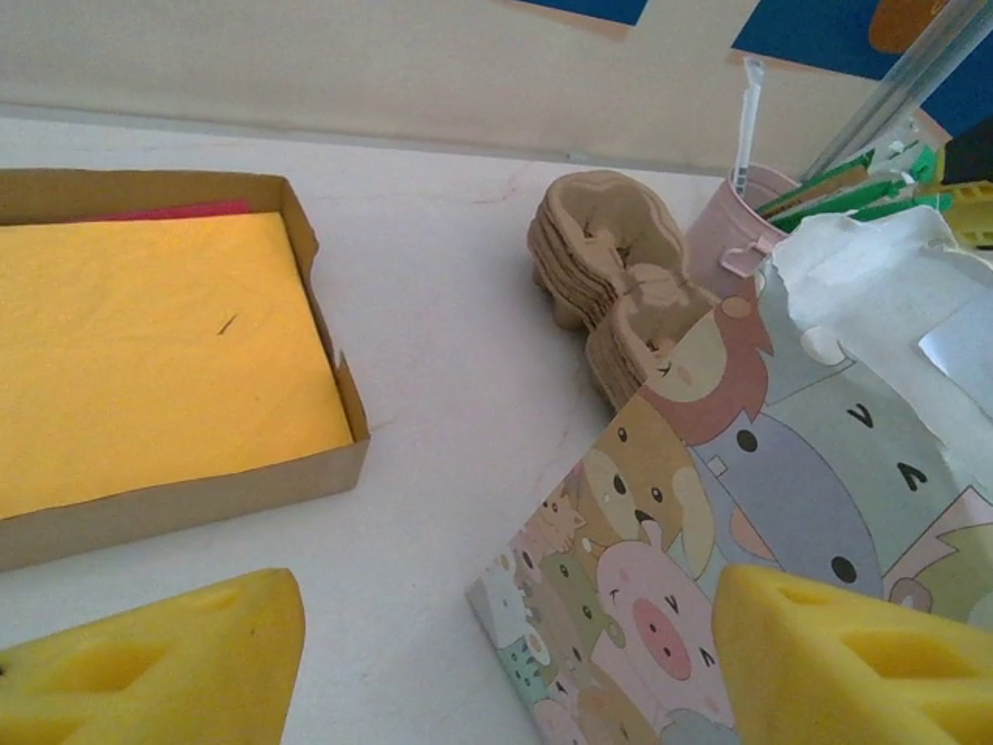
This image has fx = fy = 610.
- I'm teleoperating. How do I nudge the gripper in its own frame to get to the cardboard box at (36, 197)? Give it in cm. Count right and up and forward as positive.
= [-26.8, 1.2, 28.4]
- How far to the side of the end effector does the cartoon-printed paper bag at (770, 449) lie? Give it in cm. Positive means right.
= 6.5
